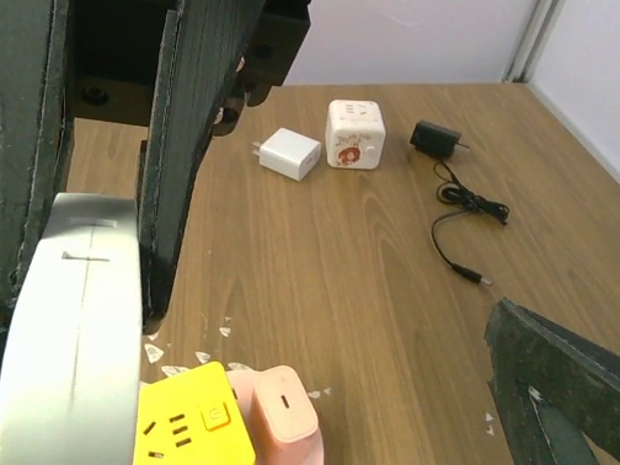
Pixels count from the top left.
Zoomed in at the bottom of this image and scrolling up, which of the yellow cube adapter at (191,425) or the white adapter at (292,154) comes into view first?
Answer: the yellow cube adapter
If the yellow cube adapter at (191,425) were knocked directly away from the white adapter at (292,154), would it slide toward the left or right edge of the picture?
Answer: left
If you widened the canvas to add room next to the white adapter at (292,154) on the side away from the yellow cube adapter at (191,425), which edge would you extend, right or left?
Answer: right
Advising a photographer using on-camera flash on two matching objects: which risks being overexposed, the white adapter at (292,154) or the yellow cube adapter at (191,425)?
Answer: the yellow cube adapter
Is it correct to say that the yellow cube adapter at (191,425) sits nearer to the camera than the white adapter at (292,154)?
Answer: yes
